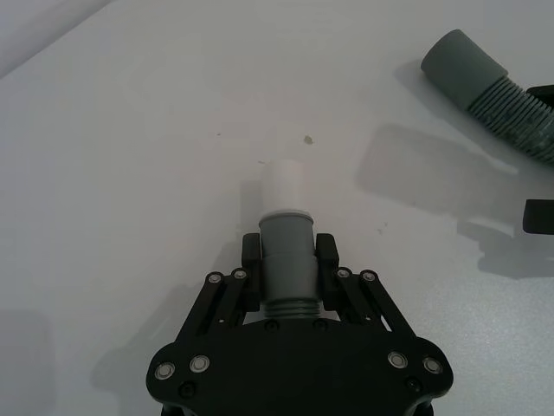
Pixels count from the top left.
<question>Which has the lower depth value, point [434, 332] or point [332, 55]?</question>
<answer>Point [434, 332]</answer>
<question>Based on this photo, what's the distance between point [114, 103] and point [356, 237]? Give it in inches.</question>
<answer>Around 4.5 inches</answer>
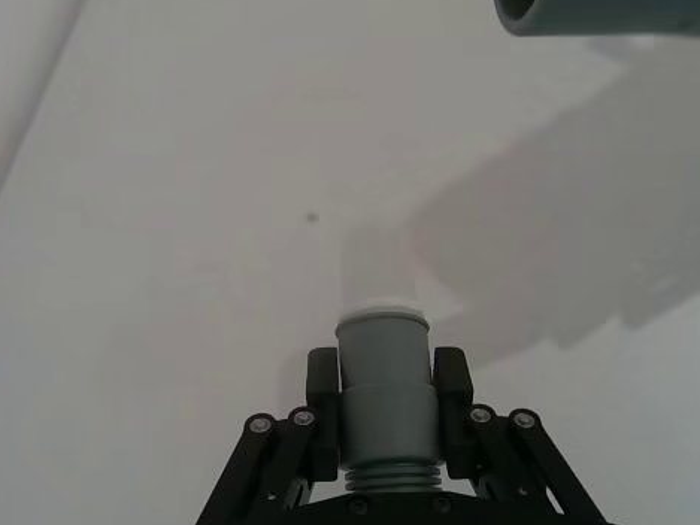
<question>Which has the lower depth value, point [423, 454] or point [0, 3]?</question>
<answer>Point [423, 454]</answer>
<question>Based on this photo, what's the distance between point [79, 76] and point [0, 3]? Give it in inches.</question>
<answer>Around 2.2 inches</answer>
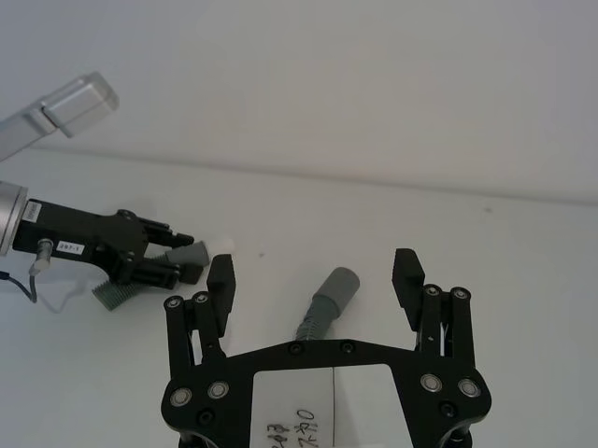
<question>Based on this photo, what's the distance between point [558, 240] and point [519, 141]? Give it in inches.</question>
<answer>Around 4.8 inches</answer>
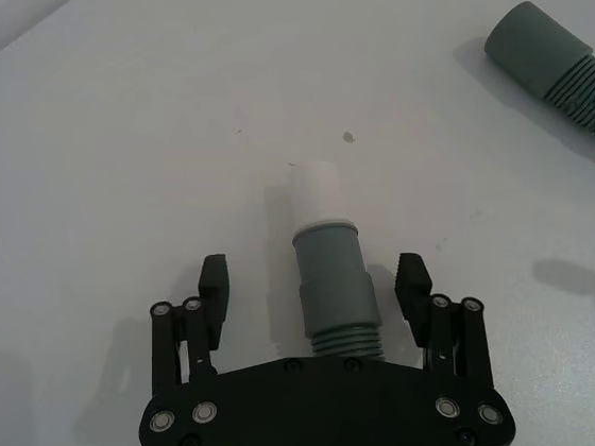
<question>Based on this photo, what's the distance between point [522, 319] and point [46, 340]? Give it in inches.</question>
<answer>Around 6.7 inches</answer>
